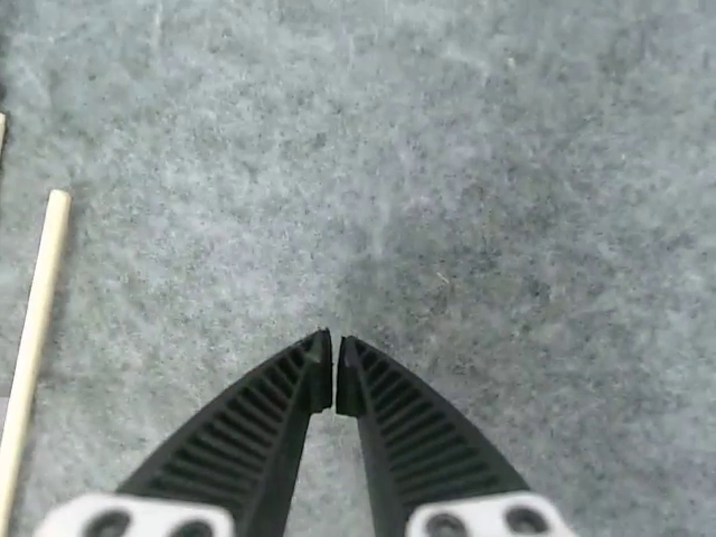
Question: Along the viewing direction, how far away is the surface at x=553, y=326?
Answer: 14.6 centimeters

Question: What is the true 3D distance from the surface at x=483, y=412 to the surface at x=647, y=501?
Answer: 5.0 centimeters

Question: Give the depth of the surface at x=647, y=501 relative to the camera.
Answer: 14.0 centimeters

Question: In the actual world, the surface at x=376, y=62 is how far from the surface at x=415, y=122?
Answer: 2.3 centimeters

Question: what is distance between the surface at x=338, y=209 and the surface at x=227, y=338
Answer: 5.3 centimeters

